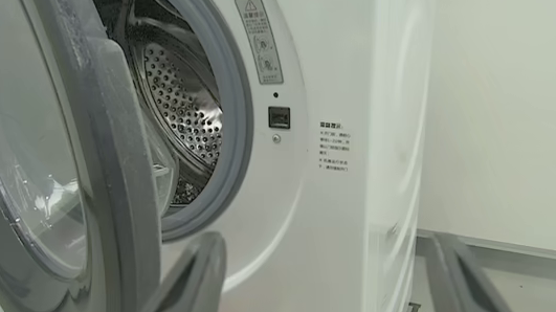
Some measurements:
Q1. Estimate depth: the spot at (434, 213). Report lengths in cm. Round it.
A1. 106 cm

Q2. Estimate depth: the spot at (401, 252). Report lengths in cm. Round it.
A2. 74 cm

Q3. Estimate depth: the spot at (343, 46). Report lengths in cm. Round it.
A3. 43 cm

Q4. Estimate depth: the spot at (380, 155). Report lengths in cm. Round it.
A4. 48 cm

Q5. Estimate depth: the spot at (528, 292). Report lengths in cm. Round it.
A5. 100 cm

